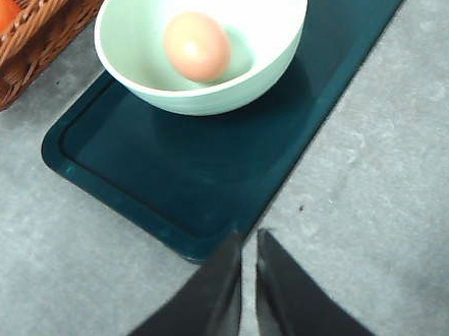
- width across the egg at <194, 40> (inches): 1.9
